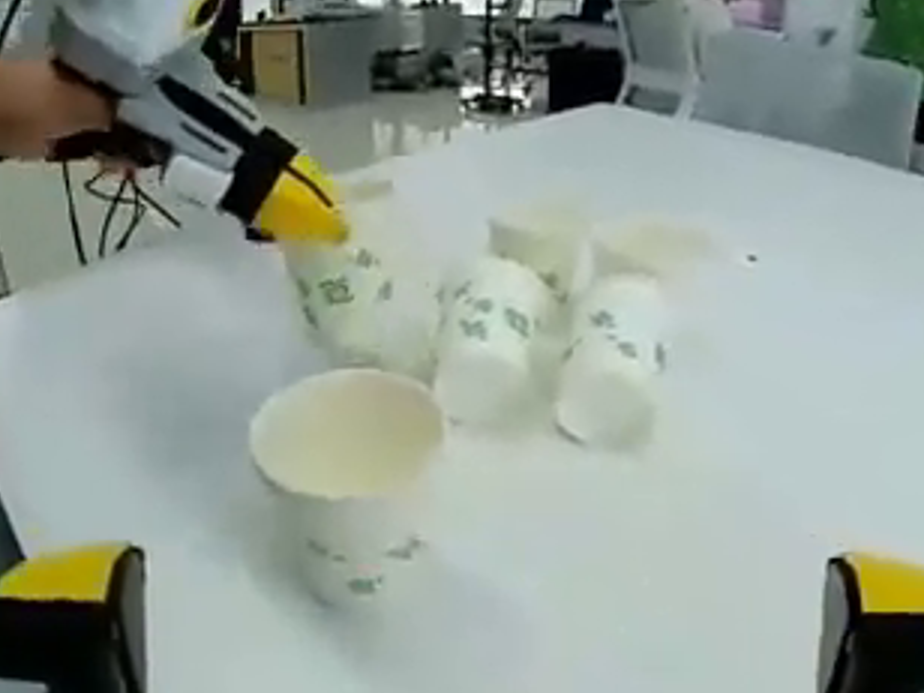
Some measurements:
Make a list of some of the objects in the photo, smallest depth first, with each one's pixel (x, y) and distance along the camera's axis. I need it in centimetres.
- gray mesh chair: [799, 91]; 105.8 cm
- wooden cabinet: [277, 67]; 505.7 cm

